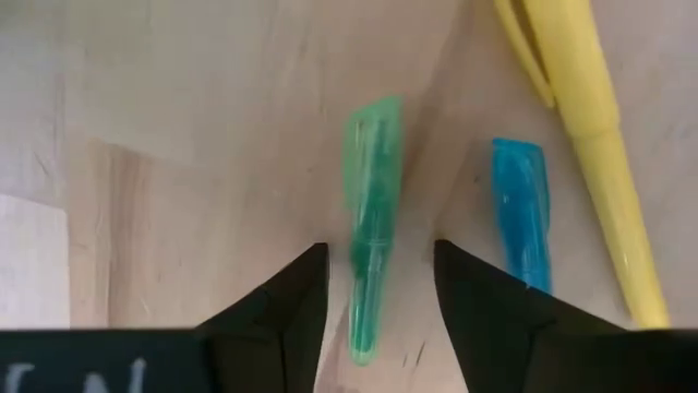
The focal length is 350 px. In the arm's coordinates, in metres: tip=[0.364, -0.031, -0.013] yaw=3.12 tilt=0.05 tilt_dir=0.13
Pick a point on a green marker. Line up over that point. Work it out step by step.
Green marker: pixel (369, 223)
Where the gripper would land: (384, 261)
Gap right in the image ≈ -0.005 m
Gap up in the image ≈ 0.014 m
Image right, in the arm's axes = (cos(yaw), sin(yaw)) = (cos(3.12), sin(3.12)) = (-1.000, 0.022)
Image up, in the arm's axes = (-sin(yaw), cos(yaw)) = (-0.022, -1.000)
Move = gap right × image right + gap up × image up = -0.005 × (-1.000, 0.022) + 0.014 × (-0.022, -1.000) = (0.005, -0.014) m
Goal = tip + move = (0.364, -0.031) + (0.005, -0.014) = (0.369, -0.045) m
Distance to move = √(0.005² + (-0.014)²) = 0.015 m
Lined up to begin with (within 0.02 m)? 0.015 < 0.02, so yes
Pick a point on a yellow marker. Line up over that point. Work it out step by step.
Yellow marker: pixel (594, 142)
Where the gripper would land: (384, 261)
Gap right in the image ≈ 0.049 m
Gap up in the image ≈ 0.039 m
Image right, in the arm's axes = (cos(yaw), sin(yaw)) = (cos(3.12), sin(3.12)) = (-1.000, 0.022)
Image up, in the arm's axes = (-sin(yaw), cos(yaw)) = (-0.022, -1.000)
Move = gap right × image right + gap up × image up = 0.049 × (-1.000, 0.022) + 0.039 × (-0.022, -1.000) = (-0.050, -0.038) m
Goal = tip + move = (0.364, -0.031) + (-0.050, -0.038) = (0.314, -0.069) m
Distance to move = √((-0.050)² + (-0.038)²) = 0.063 m
Lined up to begin with (within 0.02 m)? 0.063 ≥ 0.02, so no
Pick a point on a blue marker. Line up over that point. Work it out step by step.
Blue marker: pixel (519, 223)
Where the gripper would land: (384, 261)
Gap right in the image ≈ 0.037 m
Gap up in the image ≈ 0.016 m
Image right, in the arm's axes = (cos(yaw), sin(yaw)) = (cos(3.12), sin(3.12)) = (-1.000, 0.022)
Image up, in the arm's axes = (-sin(yaw), cos(yaw)) = (-0.022, -1.000)
Move = gap right × image right + gap up × image up = 0.037 × (-1.000, 0.022) + 0.016 × (-0.022, -1.000) = (-0.037, -0.015) m
Goal = tip + move = (0.364, -0.031) + (-0.037, -0.015) = (0.327, -0.046) m
Distance to move = √((-0.037)² + (-0.015)²) = 0.040 m
Lined up to begin with (within 0.02 m)? 0.040 ≥ 0.02, so no
